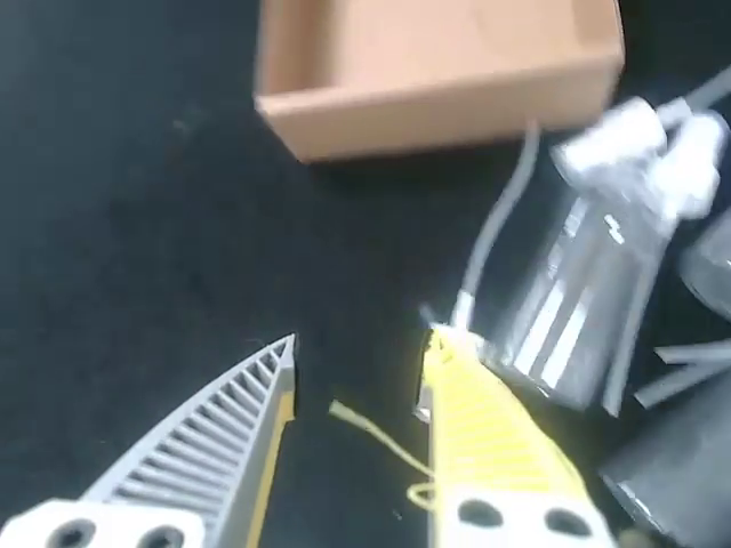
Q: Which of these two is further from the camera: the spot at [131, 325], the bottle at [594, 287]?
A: spot at [131, 325]
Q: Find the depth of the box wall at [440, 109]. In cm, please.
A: 24.6
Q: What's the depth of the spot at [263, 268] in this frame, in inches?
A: 11.2
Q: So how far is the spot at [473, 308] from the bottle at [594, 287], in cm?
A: 5.3
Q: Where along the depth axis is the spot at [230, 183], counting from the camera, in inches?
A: 12.3
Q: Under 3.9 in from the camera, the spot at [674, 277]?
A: no
